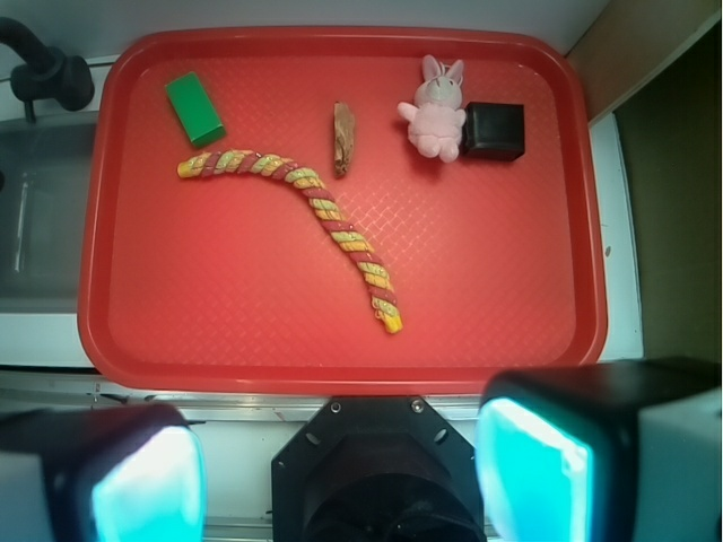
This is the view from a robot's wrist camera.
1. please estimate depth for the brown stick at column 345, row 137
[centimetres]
The depth is 28.5 cm.
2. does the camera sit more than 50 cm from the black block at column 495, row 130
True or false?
False
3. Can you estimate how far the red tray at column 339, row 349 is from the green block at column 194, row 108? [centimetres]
About 22.6 cm, straight-line.
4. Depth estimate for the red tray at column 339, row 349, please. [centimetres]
28.6 cm.
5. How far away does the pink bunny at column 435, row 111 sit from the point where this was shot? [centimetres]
The depth is 28.1 cm.
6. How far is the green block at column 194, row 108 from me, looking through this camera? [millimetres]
The depth is 296 mm.
